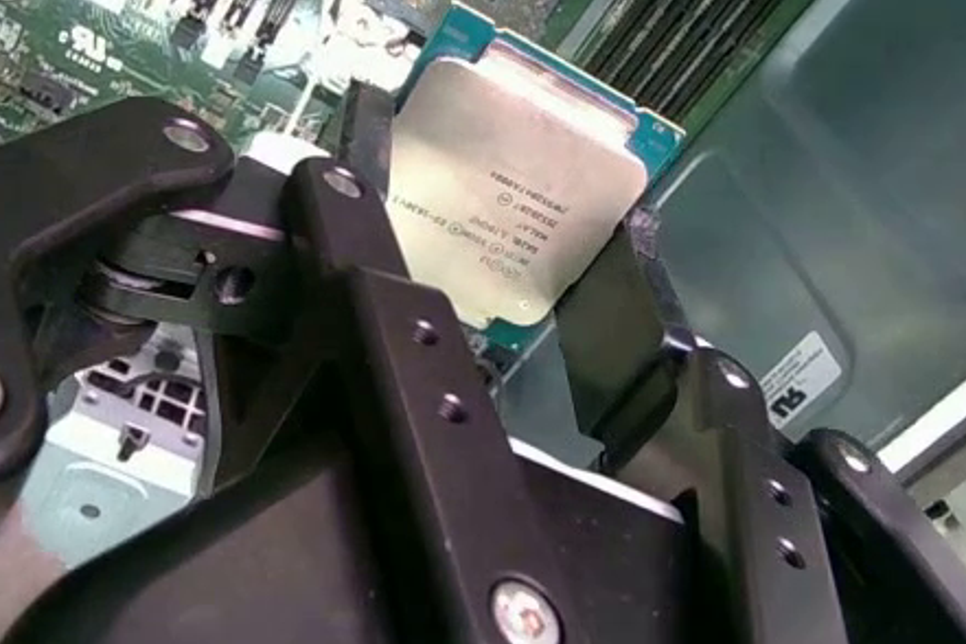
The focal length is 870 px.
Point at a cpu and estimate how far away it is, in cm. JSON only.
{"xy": [518, 198], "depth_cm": 14.5}
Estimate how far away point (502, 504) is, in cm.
7.0
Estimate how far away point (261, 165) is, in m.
0.119
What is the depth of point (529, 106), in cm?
13.8
